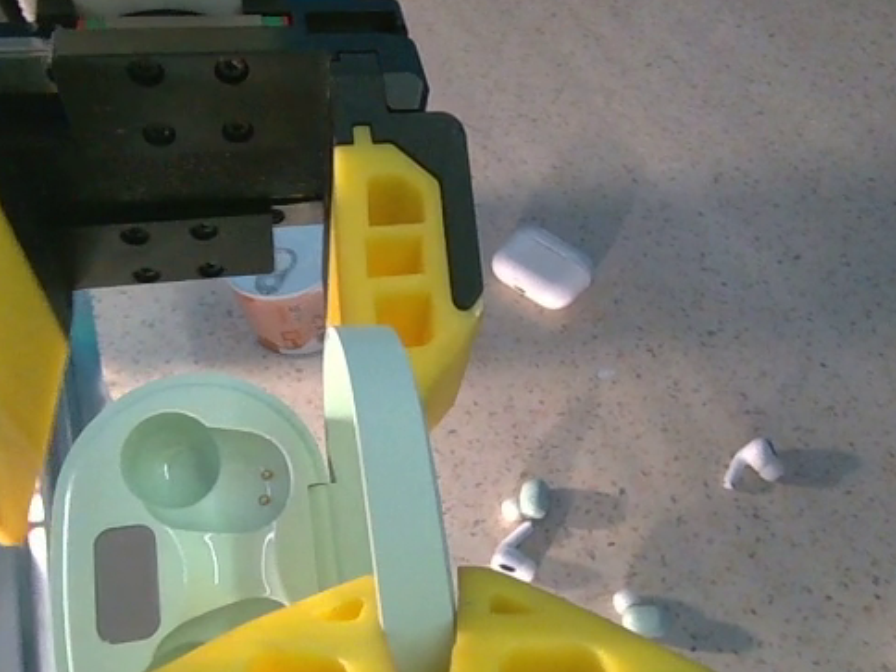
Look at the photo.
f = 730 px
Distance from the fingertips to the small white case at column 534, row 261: 37 cm.
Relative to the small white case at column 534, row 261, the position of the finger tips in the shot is lower.
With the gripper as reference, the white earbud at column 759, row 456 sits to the right.
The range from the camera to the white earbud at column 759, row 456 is 37 cm.
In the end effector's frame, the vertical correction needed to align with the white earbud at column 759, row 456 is 15 cm down.
